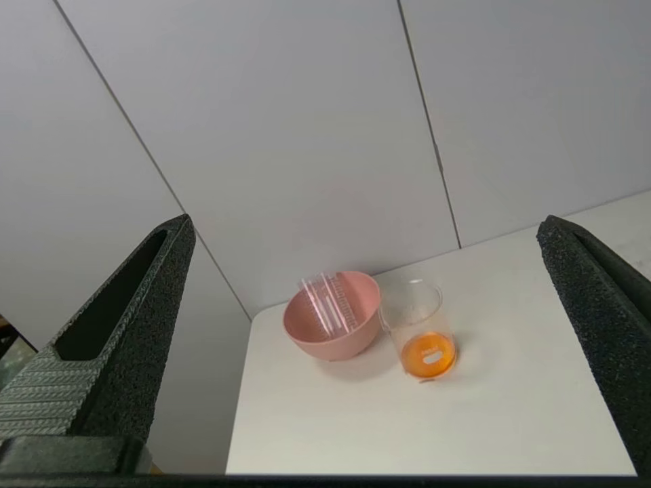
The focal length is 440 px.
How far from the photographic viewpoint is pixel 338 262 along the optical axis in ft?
2.497

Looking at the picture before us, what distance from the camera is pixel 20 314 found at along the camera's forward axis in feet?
2.646

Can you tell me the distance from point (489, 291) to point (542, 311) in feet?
0.266

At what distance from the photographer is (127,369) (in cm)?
8.0

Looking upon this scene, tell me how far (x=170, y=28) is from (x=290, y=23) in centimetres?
15.2

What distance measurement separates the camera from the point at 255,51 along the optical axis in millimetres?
567

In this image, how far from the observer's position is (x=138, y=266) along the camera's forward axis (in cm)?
9.7

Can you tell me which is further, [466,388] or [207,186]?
[207,186]

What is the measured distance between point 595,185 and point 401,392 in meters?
0.456

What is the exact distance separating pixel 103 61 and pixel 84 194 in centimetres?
21.0

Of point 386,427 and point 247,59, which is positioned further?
point 247,59

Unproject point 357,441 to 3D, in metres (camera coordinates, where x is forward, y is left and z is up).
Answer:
(0.527, -0.038, -0.238)

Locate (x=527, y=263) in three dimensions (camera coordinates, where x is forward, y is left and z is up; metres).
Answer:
(0.649, -0.302, -0.029)

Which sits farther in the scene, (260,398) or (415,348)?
(260,398)

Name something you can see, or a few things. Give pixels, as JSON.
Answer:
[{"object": "beaker", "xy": [420, 332]}, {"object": "pink bowl", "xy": [315, 343]}]

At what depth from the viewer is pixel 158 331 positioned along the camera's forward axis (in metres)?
0.095

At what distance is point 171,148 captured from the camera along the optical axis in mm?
639

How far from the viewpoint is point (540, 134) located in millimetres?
638
